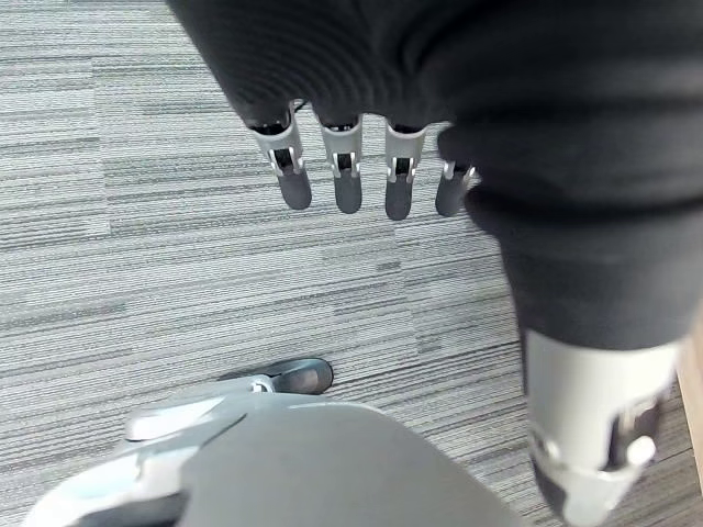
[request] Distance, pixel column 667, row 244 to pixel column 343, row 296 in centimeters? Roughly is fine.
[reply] I get 48 cm.
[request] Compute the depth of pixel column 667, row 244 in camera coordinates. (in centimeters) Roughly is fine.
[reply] Around 5 cm.
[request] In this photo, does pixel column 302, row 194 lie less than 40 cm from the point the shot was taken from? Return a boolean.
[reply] true
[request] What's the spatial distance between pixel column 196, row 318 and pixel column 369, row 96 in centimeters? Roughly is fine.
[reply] roughly 48 cm
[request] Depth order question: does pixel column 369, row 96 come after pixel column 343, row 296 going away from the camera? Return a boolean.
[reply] false
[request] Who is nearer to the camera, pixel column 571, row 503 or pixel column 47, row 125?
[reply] I'd say pixel column 571, row 503.
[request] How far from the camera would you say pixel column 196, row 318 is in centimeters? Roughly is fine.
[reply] Depth: 49 cm.
